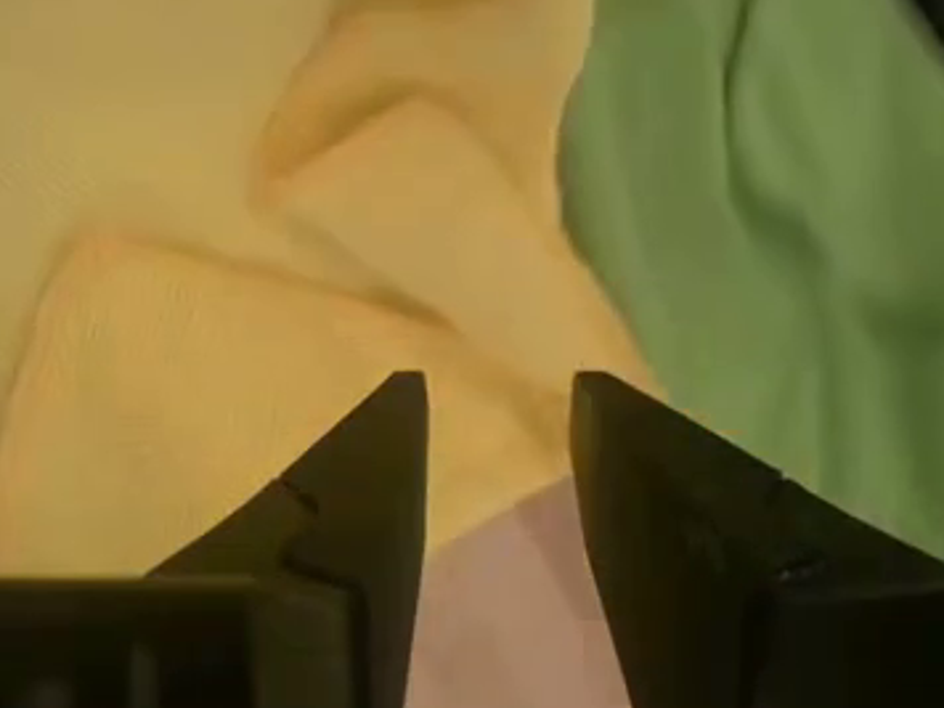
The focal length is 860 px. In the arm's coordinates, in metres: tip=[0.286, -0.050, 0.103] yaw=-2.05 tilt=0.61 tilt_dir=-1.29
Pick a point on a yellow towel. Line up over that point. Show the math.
Yellow towel: at (176, 346)
Spot straight below the gripper: (250, 347)
Offset right in the picture ≈ -0.017 m
Offset up in the picture ≈ 0.001 m
Picture right, in the arm's axes = (cos(yaw), sin(yaw)) = (cos(-2.05), sin(-2.05)) = (-0.461, -0.887)
Picture up, in the arm's axes = (-sin(yaw), cos(yaw)) = (0.887, -0.461)
Move = offset right × picture right + offset up × picture up = -0.017 × (-0.461, -0.887) + 0.001 × (0.887, -0.461) = (0.009, 0.015) m
New position = tip + move = (0.286, -0.050) + (0.009, 0.015) = (0.295, -0.035) m
Length of the move = √(0.009² + 0.015²) = 0.017 m
Lined up before moving (within 0.02 m)? 0.017 < 0.02, so yes
